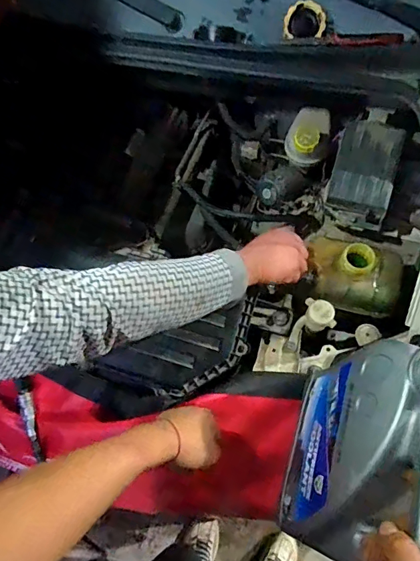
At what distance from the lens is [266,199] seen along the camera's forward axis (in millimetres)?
810

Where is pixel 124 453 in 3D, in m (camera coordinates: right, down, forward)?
(-0.087, 0.176, 0.427)

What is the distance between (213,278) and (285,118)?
48.9 centimetres

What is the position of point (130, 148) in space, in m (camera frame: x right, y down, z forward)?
(-0.167, -0.277, 0.886)

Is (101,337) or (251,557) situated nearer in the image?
(101,337)

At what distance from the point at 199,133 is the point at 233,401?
0.594 m

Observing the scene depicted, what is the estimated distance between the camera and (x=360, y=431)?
16.86 inches

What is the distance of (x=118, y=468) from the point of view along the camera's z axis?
1.383 feet

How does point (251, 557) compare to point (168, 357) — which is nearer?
point (168, 357)

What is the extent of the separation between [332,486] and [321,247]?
1.284 ft

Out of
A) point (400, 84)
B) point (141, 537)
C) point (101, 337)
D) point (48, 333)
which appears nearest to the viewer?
point (48, 333)

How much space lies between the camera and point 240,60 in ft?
2.238

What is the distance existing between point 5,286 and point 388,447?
39.7 centimetres

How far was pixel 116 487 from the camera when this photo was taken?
42.4 cm

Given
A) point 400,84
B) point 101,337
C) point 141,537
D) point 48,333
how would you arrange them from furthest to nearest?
point 141,537 → point 400,84 → point 101,337 → point 48,333

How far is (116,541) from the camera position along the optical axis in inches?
49.62

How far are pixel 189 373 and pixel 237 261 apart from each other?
0.653 feet

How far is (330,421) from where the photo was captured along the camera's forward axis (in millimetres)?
485

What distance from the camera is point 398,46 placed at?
24.56 inches

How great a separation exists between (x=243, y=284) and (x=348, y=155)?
11.22 inches

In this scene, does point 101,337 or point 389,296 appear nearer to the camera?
point 101,337

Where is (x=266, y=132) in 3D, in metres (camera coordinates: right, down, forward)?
(0.120, -0.315, 0.894)

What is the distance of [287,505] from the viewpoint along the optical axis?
0.528 meters
